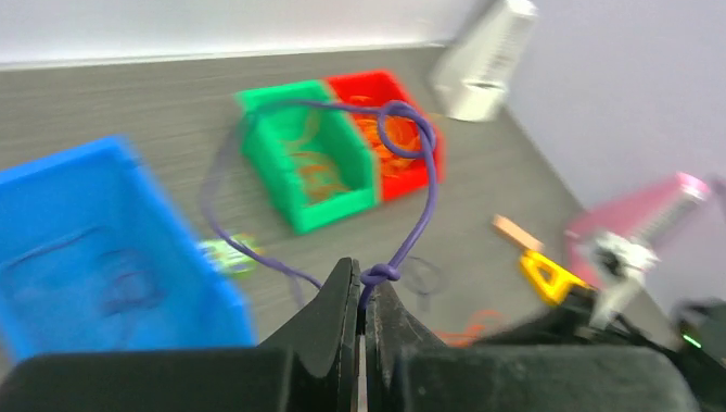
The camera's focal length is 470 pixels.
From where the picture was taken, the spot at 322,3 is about 0.754 meters away.
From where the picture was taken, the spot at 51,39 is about 0.591 meters away.
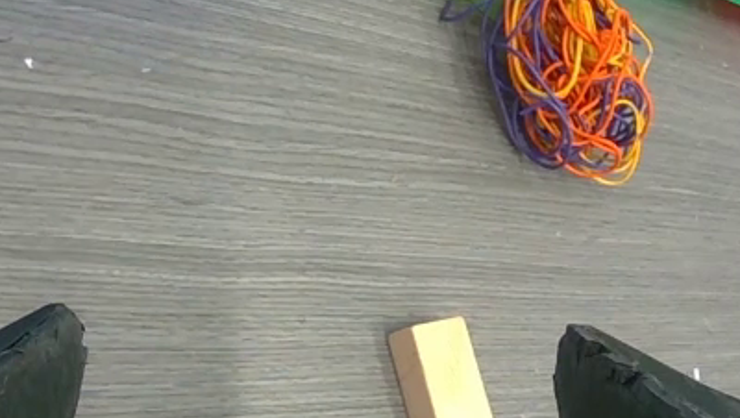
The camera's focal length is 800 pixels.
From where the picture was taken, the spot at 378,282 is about 0.281 meters away.
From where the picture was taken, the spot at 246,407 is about 0.237 meters away.
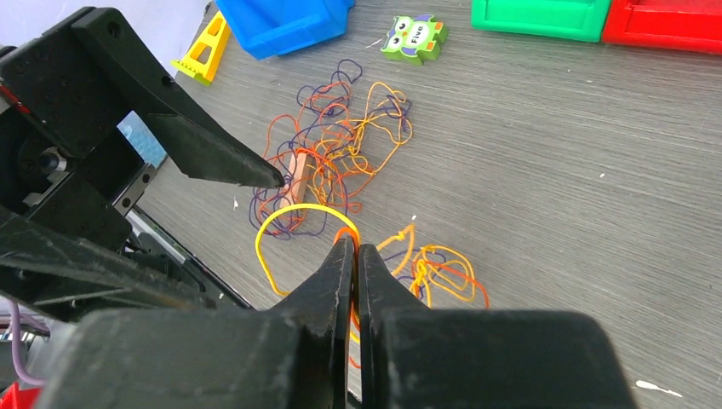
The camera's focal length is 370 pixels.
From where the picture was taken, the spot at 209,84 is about 0.641 meters away.
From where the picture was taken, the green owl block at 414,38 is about 0.422 meters away.
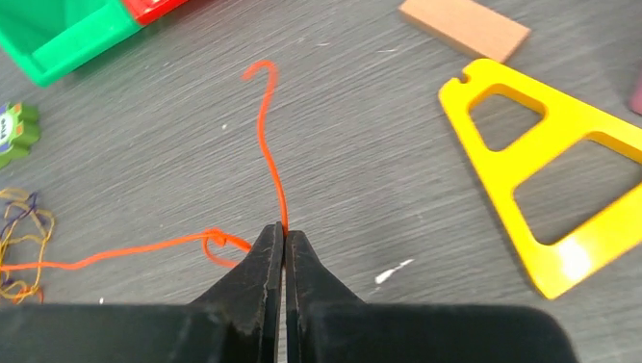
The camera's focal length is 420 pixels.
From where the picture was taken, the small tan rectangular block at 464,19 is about 0.260 meters away.
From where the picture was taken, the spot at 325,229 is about 0.274 meters away.
